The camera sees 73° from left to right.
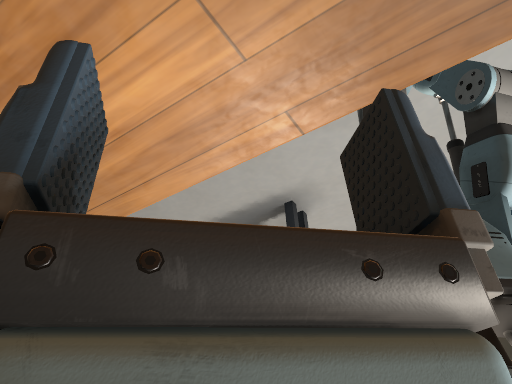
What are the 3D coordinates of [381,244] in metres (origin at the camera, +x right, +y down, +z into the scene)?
(0.027, 0.011, 0.074)

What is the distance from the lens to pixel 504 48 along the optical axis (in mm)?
1450

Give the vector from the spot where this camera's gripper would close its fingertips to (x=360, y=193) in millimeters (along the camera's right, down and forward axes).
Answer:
(45, 30, 3)

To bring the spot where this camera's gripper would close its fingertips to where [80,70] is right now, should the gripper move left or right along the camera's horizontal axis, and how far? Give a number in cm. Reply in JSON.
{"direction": "left", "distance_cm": 4.2}

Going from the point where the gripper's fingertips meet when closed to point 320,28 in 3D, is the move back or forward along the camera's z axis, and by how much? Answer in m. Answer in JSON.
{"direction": "forward", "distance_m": 0.309}

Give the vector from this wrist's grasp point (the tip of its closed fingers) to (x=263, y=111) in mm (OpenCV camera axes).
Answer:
(18, -96, 417)

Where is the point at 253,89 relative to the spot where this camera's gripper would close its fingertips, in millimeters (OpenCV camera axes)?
(3, -120, 381)

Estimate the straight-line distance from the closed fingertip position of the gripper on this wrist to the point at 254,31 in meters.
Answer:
0.35

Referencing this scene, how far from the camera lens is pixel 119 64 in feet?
1.53

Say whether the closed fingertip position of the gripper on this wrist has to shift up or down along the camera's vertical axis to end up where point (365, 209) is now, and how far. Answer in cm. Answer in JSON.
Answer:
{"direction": "down", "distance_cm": 3.6}

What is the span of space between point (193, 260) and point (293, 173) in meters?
2.04

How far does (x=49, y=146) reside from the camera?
80 mm

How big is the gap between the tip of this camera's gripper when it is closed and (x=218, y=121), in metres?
0.44

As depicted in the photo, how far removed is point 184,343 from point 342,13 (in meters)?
0.45

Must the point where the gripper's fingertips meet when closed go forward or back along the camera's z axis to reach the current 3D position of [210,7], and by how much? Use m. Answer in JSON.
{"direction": "forward", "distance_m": 0.281}

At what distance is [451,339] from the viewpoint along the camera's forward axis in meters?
0.07

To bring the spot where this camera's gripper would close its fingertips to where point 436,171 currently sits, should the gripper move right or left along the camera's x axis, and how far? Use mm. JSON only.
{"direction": "right", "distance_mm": 58}

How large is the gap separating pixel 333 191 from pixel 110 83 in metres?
1.92

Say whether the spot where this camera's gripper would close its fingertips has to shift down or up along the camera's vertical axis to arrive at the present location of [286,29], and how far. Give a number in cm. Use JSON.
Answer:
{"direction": "up", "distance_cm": 17.3}

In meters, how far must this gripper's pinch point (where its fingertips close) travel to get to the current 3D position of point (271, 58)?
0.37
